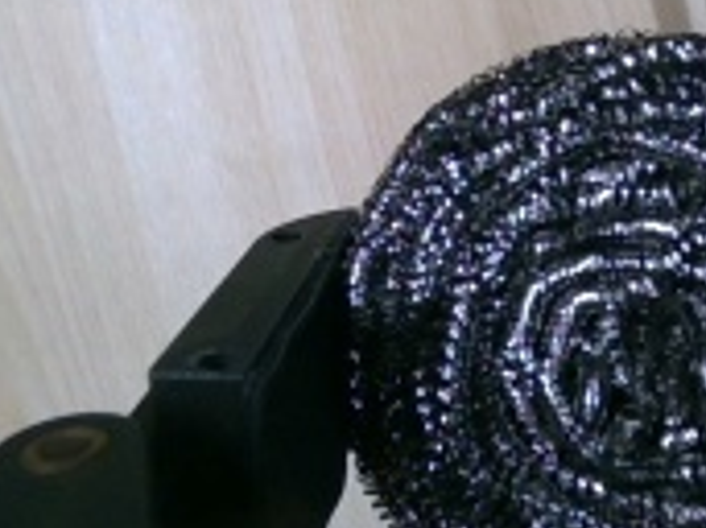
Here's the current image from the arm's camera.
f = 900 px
Question: What's the distance from my viewpoint to the steel scourer at [637, 332]?
Answer: Depth: 6.4 centimetres.

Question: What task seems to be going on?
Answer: Grasping or handling a metal scouring pad.

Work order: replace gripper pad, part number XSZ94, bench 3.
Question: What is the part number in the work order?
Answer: XSZ94

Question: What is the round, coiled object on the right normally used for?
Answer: It is normally used for scrubbing stuck-on grime off pots and pans.

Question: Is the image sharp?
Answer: No, it's rather soft and blurry.

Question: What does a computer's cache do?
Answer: It keeps frequently used data close at hand so it can be accessed faster.

